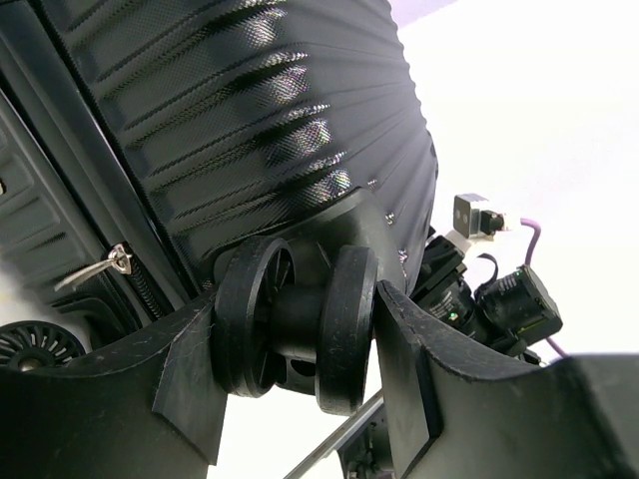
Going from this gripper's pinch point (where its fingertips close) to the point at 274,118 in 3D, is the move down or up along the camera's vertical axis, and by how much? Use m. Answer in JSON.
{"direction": "up", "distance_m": 0.082}

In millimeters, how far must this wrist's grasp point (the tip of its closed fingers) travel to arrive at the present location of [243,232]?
102

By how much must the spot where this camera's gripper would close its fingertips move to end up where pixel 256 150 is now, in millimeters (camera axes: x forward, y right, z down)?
(61, -29, -67)

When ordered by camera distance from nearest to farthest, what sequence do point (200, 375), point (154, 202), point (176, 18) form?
1. point (200, 375)
2. point (176, 18)
3. point (154, 202)

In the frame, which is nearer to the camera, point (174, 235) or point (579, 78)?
point (174, 235)

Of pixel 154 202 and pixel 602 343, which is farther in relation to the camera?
pixel 602 343

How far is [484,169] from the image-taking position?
790 mm

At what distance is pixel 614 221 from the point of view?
0.682m

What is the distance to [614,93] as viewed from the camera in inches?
27.16

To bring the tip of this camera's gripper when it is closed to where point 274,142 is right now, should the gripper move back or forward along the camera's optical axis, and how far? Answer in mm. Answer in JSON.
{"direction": "forward", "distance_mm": 59}

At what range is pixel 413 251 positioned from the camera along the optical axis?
302mm

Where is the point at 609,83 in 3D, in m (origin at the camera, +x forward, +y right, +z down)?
(0.695, 0.523, -0.292)

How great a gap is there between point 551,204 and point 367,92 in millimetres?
600

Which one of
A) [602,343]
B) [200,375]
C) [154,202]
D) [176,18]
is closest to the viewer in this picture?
[200,375]

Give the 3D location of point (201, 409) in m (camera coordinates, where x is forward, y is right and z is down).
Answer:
(0.098, -0.030, 0.042)

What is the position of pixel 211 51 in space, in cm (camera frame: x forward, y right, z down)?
(19.0, -5.4, -9.5)

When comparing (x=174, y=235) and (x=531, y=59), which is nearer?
(x=174, y=235)

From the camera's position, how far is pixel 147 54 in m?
0.196

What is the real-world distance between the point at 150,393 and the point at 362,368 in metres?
0.059

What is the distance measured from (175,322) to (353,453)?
52.0 centimetres

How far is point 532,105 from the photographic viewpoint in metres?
0.754

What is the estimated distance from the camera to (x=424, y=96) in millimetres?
854

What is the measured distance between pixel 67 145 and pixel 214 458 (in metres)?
0.204

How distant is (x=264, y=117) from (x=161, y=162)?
0.245 ft

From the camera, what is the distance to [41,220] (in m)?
0.270

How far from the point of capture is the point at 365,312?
11.3cm

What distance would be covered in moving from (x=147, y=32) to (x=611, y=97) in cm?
80.6
